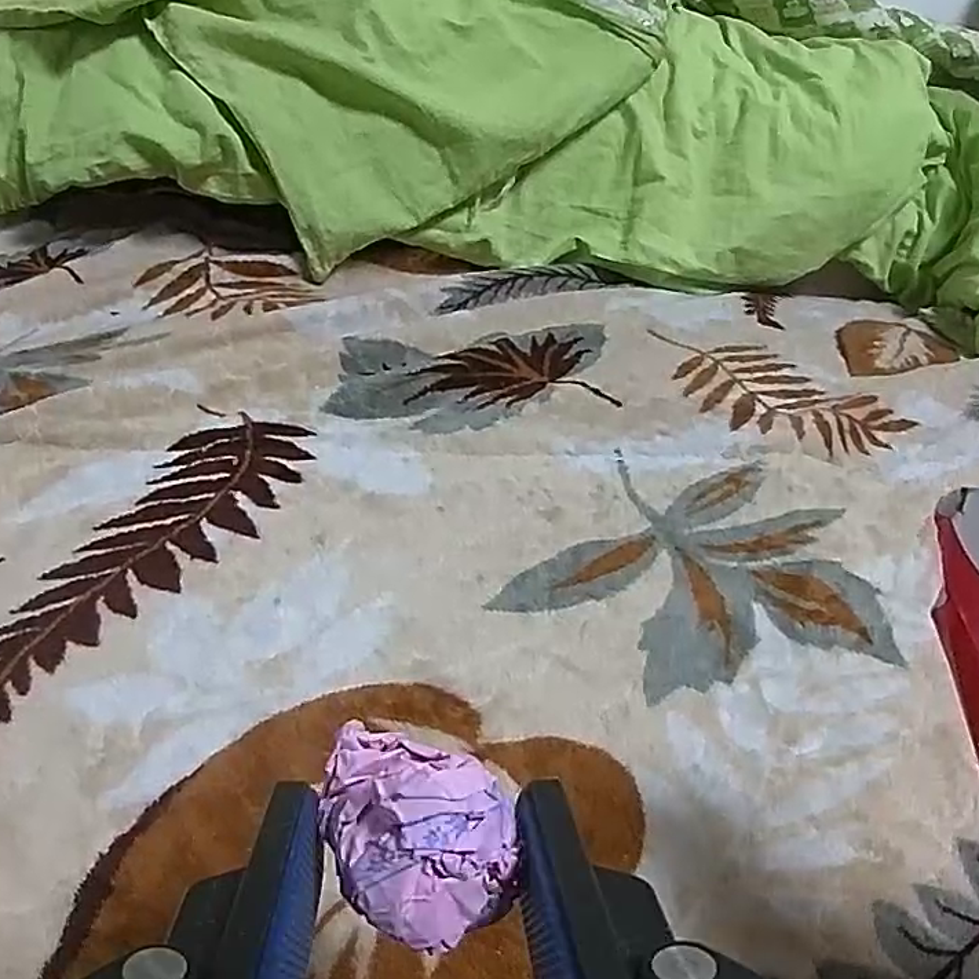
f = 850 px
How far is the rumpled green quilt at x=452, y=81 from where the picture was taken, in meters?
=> 0.524 meters, roughly.
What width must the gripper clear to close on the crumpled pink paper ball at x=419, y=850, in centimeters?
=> Around 2.7 centimeters across.
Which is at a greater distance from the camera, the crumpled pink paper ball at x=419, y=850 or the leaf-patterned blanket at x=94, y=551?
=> Probably the leaf-patterned blanket.
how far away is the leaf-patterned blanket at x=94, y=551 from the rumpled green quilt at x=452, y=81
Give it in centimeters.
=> 43.9 centimeters
